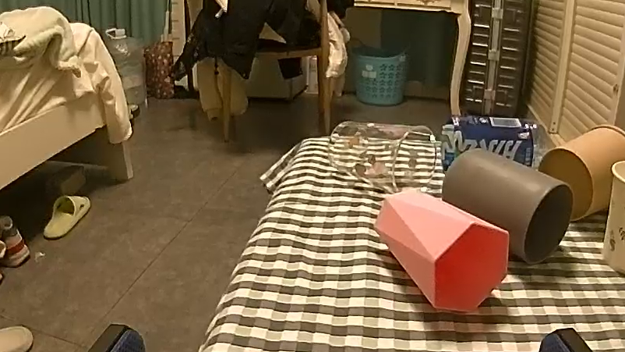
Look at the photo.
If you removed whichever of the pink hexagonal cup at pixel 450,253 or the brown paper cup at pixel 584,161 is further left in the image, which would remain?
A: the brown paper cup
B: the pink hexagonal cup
A
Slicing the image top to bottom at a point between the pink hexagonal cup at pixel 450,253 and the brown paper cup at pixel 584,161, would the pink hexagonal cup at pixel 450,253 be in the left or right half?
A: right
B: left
B
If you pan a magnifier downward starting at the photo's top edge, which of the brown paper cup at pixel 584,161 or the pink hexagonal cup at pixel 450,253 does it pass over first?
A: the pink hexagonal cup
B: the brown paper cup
B
